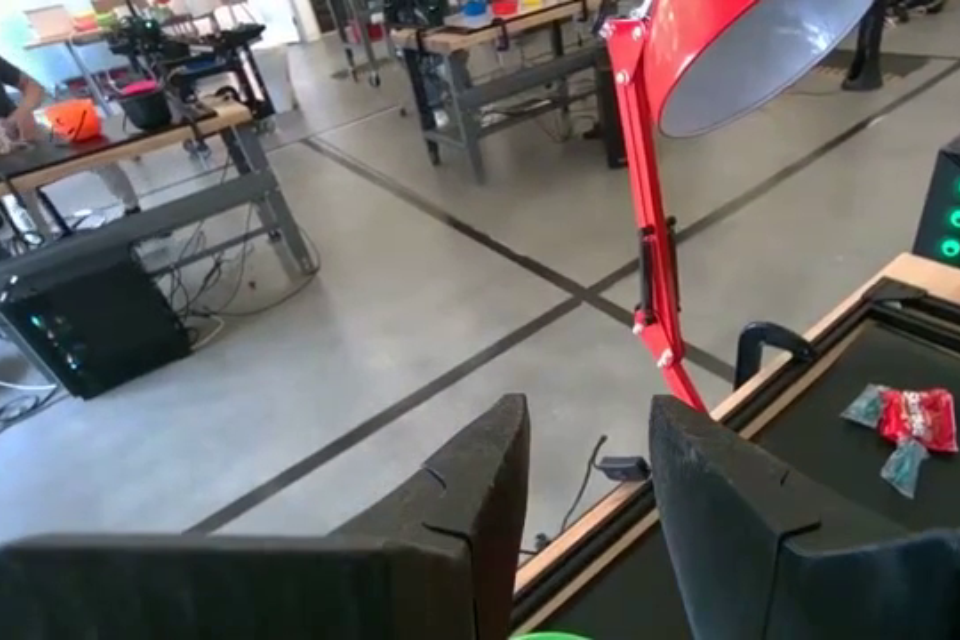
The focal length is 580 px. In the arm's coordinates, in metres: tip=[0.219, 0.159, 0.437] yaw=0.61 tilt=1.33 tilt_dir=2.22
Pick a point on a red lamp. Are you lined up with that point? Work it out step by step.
Red lamp: pixel (674, 82)
Where the gripper would land, going straight down: below the image
Gap right in the image ≈ 0.054 m
Gap up in the image ≈ 0.203 m
Image right, in the arm's axes = (cos(yaw), sin(yaw)) = (cos(0.61), sin(0.61)) = (0.820, 0.573)
Image up, in the arm's axes = (-sin(yaw), cos(yaw)) = (-0.573, 0.820)
Move = gap right · image right + gap up · image up = 0.054 · (0.820, 0.573) + 0.203 · (-0.573, 0.820) = (-0.072, 0.197) m
Target = tip + move = (0.219, 0.159) + (-0.072, 0.197) = (0.147, 0.356) m
Length of the move = √((-0.072)² + 0.197²) = 0.210 m
Lined up (within 0.02 m)? 0.210 ≥ 0.02, so no
